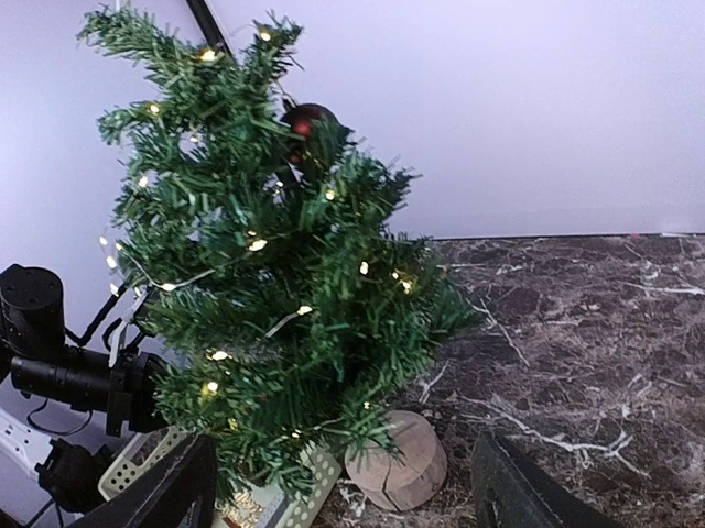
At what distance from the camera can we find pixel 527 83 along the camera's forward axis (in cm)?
48.1

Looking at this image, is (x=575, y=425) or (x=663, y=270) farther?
(x=663, y=270)

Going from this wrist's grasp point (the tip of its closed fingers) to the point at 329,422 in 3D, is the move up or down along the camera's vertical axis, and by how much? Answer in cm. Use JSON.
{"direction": "down", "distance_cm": 2.6}

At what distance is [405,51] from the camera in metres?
0.564

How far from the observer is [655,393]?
0.275 metres

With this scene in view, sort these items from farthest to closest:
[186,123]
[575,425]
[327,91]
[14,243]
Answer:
[327,91] > [14,243] > [575,425] > [186,123]

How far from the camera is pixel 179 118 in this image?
0.172 meters

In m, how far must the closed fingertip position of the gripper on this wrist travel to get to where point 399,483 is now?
0.251

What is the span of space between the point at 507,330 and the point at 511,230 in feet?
0.866

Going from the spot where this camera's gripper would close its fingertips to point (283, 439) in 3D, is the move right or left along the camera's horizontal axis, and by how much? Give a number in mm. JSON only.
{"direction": "left", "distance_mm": 30}

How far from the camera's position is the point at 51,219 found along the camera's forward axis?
1.800ft

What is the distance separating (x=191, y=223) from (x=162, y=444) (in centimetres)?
46.3

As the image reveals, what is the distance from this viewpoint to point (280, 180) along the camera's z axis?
198mm

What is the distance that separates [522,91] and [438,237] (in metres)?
0.354

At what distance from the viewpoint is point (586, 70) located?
0.412 metres

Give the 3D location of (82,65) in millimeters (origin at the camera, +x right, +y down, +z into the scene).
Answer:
(-525, -402, 561)

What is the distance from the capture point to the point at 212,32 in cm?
74.6

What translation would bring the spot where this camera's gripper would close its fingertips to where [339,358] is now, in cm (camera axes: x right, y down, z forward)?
(-0.2, -1.0, 7.2)

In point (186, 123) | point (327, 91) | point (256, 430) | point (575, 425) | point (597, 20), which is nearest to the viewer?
point (256, 430)

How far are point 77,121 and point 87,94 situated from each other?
0.063 m

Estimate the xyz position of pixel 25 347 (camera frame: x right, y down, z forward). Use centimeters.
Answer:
(-26.3, 6.8, 23.1)

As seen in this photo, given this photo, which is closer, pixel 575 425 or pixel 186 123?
pixel 186 123

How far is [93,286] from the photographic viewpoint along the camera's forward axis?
0.611 metres

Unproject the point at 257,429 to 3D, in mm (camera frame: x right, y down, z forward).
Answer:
(-37, 72, 152)

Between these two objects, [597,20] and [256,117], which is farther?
[597,20]

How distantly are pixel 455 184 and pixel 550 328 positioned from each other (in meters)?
0.341

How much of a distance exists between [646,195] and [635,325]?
24.3cm
